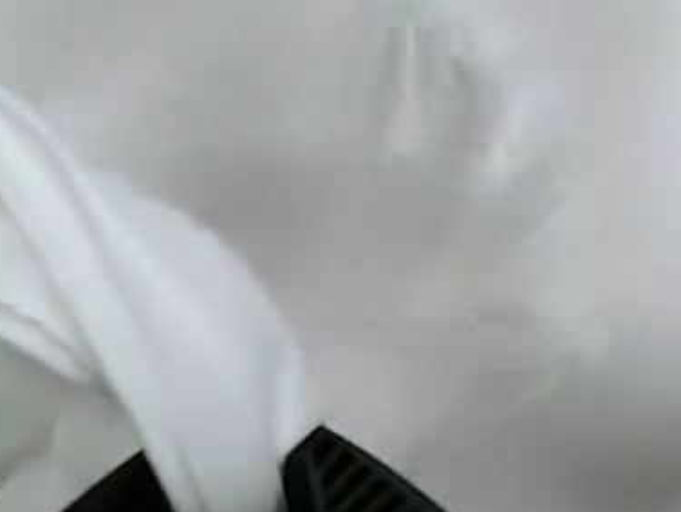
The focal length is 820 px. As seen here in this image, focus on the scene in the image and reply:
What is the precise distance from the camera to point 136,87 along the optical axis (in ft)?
0.56

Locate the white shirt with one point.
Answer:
[179, 353]

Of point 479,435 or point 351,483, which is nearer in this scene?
point 351,483

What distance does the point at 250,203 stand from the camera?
0.18 metres

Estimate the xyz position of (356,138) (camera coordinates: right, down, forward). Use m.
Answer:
(0.003, -0.025, 0.177)

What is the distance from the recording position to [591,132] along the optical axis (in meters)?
0.18

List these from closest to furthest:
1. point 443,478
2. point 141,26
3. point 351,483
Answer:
point 351,483 → point 141,26 → point 443,478

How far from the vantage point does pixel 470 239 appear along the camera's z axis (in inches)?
7.41

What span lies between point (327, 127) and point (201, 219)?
3.5cm

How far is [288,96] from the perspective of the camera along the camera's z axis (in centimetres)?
17.2

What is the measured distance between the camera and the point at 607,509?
0.22m

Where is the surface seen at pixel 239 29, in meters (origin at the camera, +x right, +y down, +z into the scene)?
(-0.020, -0.045, 0.166)

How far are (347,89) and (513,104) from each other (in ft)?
0.11

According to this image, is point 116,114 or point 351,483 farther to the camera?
point 116,114

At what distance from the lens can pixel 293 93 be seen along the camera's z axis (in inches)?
6.77

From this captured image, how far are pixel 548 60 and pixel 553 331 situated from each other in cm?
6.4

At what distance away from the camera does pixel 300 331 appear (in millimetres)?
196

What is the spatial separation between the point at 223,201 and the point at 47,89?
0.04 meters
